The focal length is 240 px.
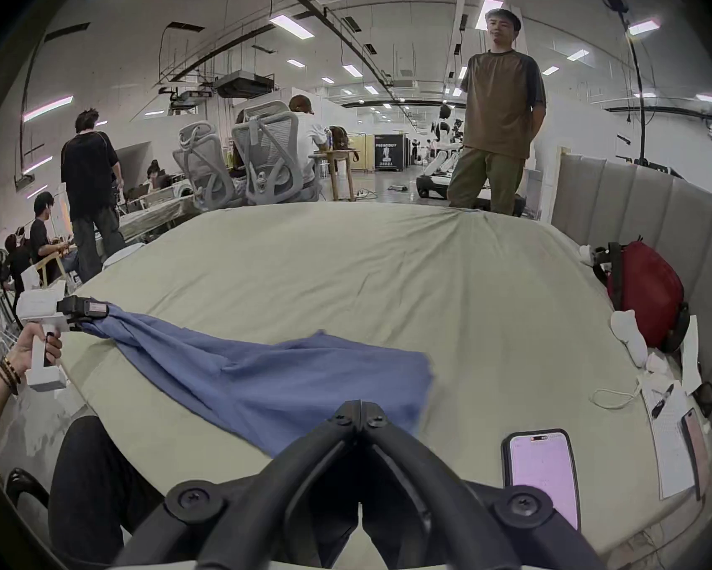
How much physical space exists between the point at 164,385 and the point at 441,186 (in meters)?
3.83

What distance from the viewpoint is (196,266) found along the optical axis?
57.1 centimetres

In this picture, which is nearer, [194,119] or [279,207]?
[279,207]

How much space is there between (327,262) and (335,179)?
1729 millimetres

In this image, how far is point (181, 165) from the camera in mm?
1417

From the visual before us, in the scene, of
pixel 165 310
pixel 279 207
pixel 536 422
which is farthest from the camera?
pixel 279 207

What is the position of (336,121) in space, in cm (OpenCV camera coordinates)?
(-63.3, -494.6, 615.0)

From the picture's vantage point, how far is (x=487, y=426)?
19.2 cm

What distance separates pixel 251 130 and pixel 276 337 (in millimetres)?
1481

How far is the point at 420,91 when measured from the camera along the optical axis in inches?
219.82

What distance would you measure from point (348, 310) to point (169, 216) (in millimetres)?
2306

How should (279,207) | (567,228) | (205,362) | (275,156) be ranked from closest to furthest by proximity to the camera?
(205,362) < (567,228) < (279,207) < (275,156)

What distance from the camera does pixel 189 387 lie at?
21.5cm

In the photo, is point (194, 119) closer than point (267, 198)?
No

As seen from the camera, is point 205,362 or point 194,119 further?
point 194,119

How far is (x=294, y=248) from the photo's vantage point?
2.018 feet

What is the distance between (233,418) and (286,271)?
0.35 meters

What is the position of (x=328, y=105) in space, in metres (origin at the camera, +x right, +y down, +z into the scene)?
(-0.873, -5.390, 5.863)

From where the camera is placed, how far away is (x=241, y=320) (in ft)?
1.20

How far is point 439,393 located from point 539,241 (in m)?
0.71

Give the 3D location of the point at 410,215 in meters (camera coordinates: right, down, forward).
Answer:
(0.202, -0.264, 0.856)

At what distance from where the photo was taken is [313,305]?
1.279 ft

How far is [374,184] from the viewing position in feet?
15.49
